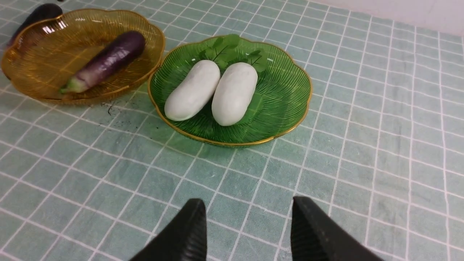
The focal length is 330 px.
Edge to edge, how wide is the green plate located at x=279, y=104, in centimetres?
Roughly 24.9 cm.
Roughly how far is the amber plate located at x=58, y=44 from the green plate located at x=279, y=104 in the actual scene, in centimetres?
Just about 40.9 cm.
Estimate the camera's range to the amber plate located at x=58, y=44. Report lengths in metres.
0.592 m from the camera.
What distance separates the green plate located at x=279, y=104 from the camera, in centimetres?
Around 54.3 cm.
